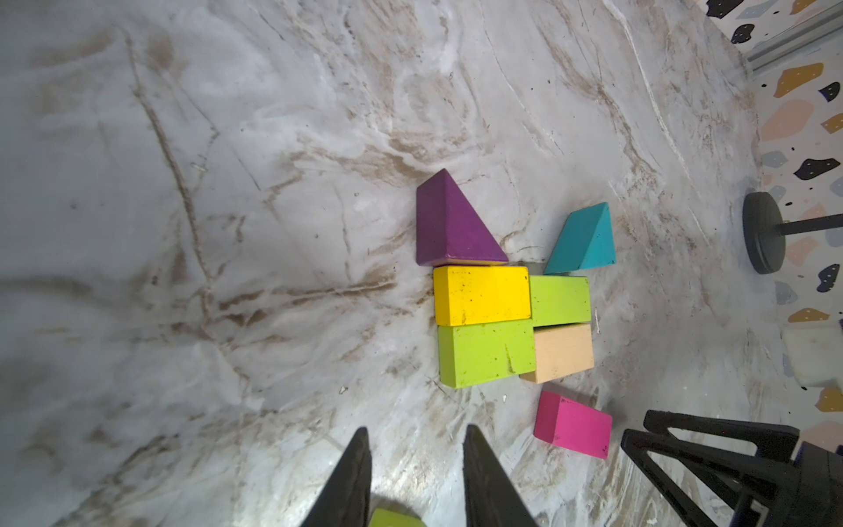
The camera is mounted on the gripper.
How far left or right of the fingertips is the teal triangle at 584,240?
right by 11 centimetres
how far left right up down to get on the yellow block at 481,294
right by 4 centimetres and up by 0 centimetres
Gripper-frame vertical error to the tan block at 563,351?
down by 4 centimetres
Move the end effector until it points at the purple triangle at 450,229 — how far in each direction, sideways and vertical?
right by 2 centimetres and up by 4 centimetres
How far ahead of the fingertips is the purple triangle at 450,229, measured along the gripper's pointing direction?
approximately 7 centimetres
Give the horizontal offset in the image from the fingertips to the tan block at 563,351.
right by 10 centimetres
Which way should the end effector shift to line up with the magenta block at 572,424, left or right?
right
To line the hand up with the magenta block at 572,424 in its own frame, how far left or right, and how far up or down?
right by 10 centimetres and down by 8 centimetres
